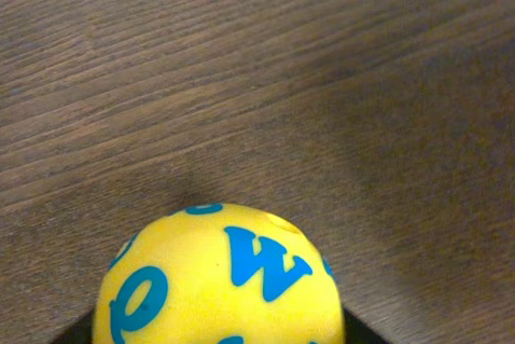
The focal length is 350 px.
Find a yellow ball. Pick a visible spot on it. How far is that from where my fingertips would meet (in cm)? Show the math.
Where the fingertips would meet: at (217, 318), depth ≈ 9.5 cm
Yellow ball: at (218, 308), depth ≈ 6.7 cm
Forward = object depth - fingertip depth = 6.7 - 9.5 = -2.8 cm
Right of the fingertips ≈ 0.0 cm
Down from the fingertips ≈ -1.2 cm
Distance = √(forward² + right² + down²) = √((-2.8)² + 0.0² + (-1.2)²) = 3.0 cm
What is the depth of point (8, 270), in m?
0.14
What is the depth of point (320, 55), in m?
0.14
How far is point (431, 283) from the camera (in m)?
0.12
